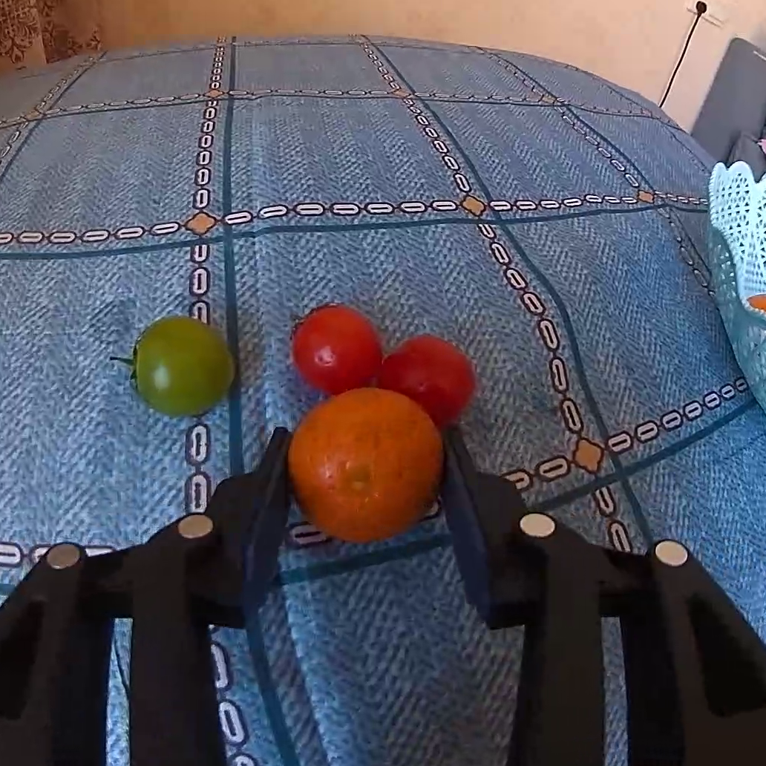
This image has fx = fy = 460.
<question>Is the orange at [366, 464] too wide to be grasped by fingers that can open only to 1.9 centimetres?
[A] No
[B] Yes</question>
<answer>B</answer>
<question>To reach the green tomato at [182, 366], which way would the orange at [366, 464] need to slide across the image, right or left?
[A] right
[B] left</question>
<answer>B</answer>
